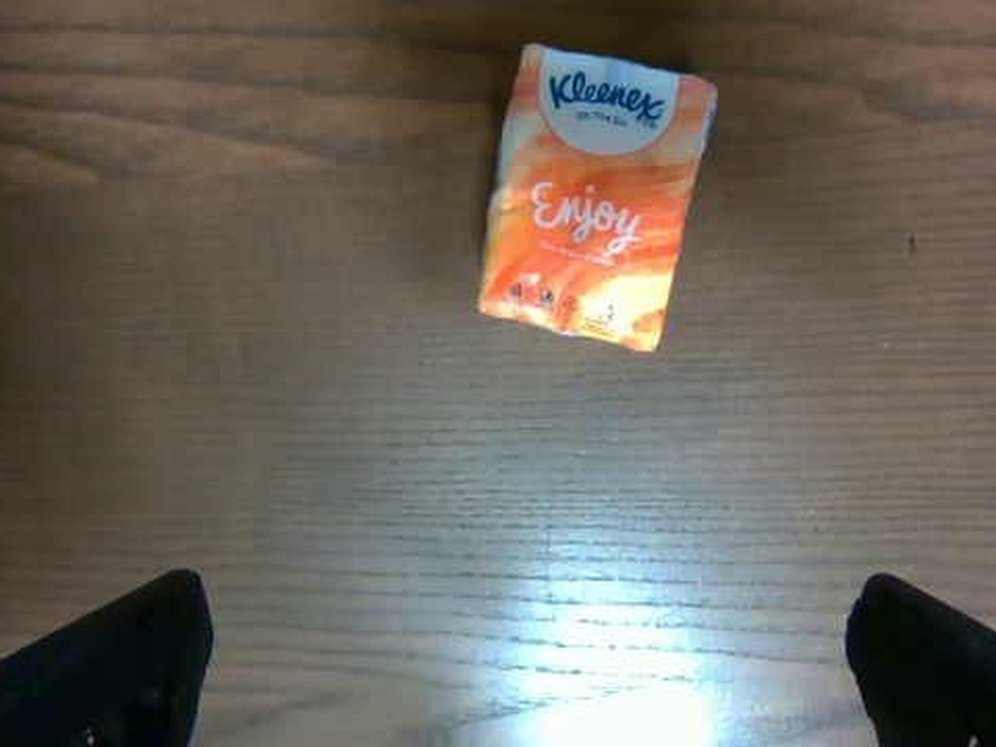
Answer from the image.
lateral gap from the jaws to the orange Kleenex tissue pack ... right by 1.9 centimetres
Vertical TCP aim correction toward the orange Kleenex tissue pack (wrist cam) ... up
the orange Kleenex tissue pack ahead of fingertips along the approach axis ... 10.8 centimetres
